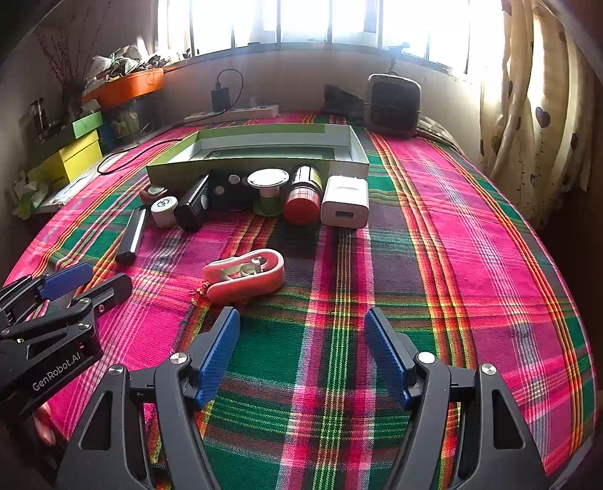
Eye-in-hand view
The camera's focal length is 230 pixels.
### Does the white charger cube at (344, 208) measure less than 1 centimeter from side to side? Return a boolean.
False

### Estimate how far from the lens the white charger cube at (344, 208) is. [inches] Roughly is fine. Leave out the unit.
6

